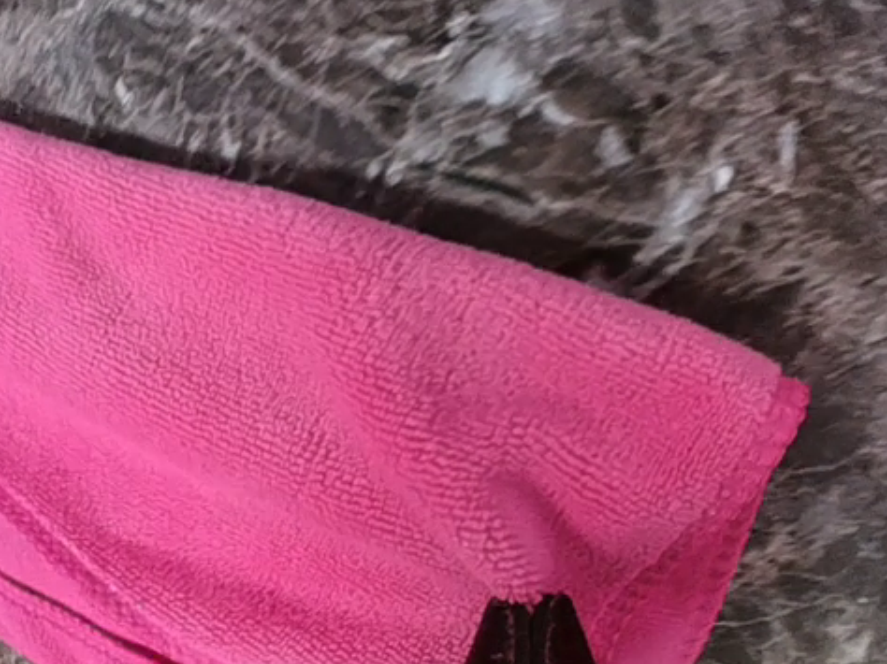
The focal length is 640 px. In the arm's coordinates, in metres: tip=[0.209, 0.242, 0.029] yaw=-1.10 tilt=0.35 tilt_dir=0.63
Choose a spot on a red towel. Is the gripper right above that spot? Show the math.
Red towel: pixel (266, 431)
Going straight down, the gripper lands at: (534, 561)
Gap right in the image ≈ -0.050 m
Gap up in the image ≈ 0.025 m
Image right, in the arm's axes = (cos(yaw), sin(yaw)) = (cos(-1.10), sin(-1.10)) = (0.454, -0.891)
Image up, in the arm's axes = (-sin(yaw), cos(yaw)) = (0.891, 0.454)
Move = gap right · image right + gap up · image up = -0.050 · (0.454, -0.891) + 0.025 · (0.891, 0.454) = (0.000, 0.056) m
New position = tip + move = (0.209, 0.242) + (0.000, 0.056) = (0.209, 0.298) m
Distance to move = √(0.000² + 0.056²) = 0.056 m
Lined up (within 0.02 m)? 0.056 ≥ 0.02, so no
